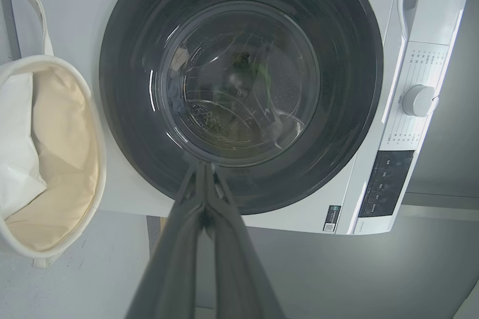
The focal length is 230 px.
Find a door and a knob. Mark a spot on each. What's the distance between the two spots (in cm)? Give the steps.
Door: pixel (121, 95), depth ≈ 42.2 cm
Knob: pixel (417, 100), depth ≈ 42.0 cm
Difference in the image plane ≈ 54.7 cm
Depth difference = 42.2 - 42.0 = 0.2 cm
Distance = √(difference in the image plane² + depth difference²) = √(54.7² + 0.2²) = 54.7 cm
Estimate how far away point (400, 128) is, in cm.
45.8
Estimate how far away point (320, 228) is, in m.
0.54
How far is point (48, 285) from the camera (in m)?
0.70
